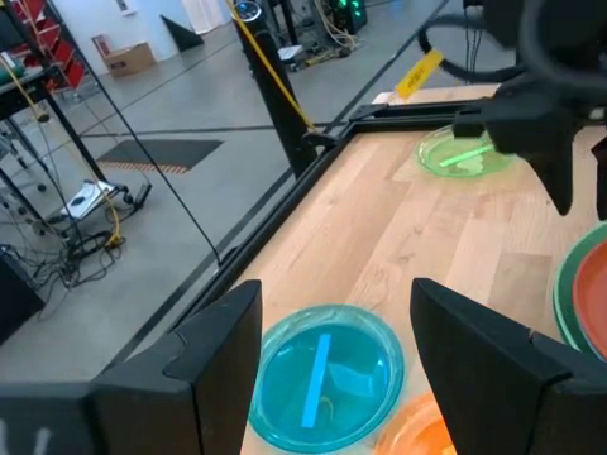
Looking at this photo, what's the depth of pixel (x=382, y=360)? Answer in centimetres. The depth is 37.4cm.
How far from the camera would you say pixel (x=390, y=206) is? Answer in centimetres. Its depth is about 56.5cm.
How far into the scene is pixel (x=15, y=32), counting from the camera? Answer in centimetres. Pixel (x=15, y=32) sits about 219.2cm away.
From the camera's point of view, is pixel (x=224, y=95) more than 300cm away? yes
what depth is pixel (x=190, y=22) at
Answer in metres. 6.345m, roughly.
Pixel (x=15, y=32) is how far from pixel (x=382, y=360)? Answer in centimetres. Best guess: 272.2cm.
